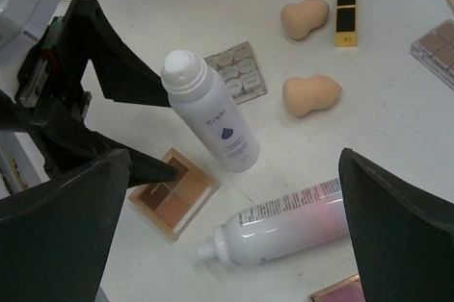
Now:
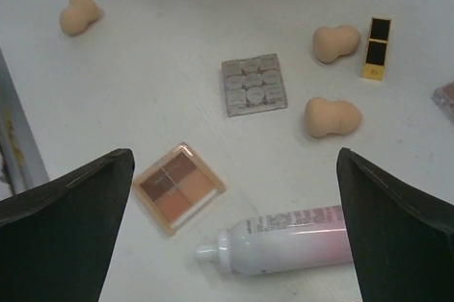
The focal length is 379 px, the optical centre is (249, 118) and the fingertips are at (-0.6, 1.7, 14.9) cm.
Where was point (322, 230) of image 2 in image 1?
[312, 210]
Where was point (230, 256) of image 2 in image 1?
[228, 250]
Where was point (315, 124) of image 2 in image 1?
[294, 105]
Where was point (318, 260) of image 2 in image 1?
[316, 239]
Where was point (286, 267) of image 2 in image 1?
[285, 252]
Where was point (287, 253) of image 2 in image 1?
[283, 238]
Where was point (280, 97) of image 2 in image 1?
[257, 84]
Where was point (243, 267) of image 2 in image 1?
[243, 259]
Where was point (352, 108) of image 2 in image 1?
[329, 81]
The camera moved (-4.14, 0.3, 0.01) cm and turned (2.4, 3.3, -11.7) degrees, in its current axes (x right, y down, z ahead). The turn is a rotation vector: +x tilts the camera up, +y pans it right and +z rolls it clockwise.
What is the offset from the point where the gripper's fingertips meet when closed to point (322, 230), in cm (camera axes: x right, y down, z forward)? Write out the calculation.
Match in image 1: (312, 210)
Lens distortion: small
Without the rotation = (312, 210) rotated by (-2.4, -3.3, 11.7) degrees = (269, 235)
Shift in x = 269 - 322 = -53 px
Pixels from centre = 269 - 249 = 20 px
Depth = (focal length * move right - pixels from centre * move ahead) / shift = (379 * (-4.14) - 20 * 0.01) / (-53) = (-1569.06 - 0.2) / (-53) = -1569.26 / (-53) = 29.6 cm
Right of the camera = (x - centre x) * depth / focal length = (322 - 249) * 29.6 / 379 = 5.7 cm
Down from the camera = (y - centre y) * depth / focal length = (230 - 118) * 29.6 / 379 = 8.7 cm
Offset = (right, down, depth) - fingertips = (5.7, 8.7, 29.6) - (-0.6, 1.7, 14.9) = (6.3, 7.0, 14.7) cm
Would closing now pinch that exact spot? no
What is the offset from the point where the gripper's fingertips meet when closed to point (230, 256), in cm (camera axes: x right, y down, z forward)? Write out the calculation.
Match in image 1: (228, 250)
Lens distortion: small
Without the rotation = (228, 250) rotated by (-2.4, -3.3, 11.7) degrees = (177, 260)
Shift in x = 177 - 230 = -53 px
Pixels from centre = 177 - 249 = -72 px
Depth = (focal length * move right - pixels from centre * move ahead) / shift = (379 * (-4.14) - (-72) * 0.01) / (-53) = (-1569.06 - (-0.72)) / (-53) = -1568.34 / (-53) = 29.6 cm
Right of the camera = (x - centre x) * depth / focal length = (230 - 249) * 29.6 / 379 = -1.5 cm
Down from the camera = (y - centre y) * depth / focal length = (256 - 118) * 29.6 / 379 = 10.8 cm
Offset = (right, down, depth) - fingertips = (-1.5, 10.8, 29.6) - (-0.6, 1.7, 14.9) = (-0.9, 9.1, 14.7) cm
Would closing now pinch that exact spot? no
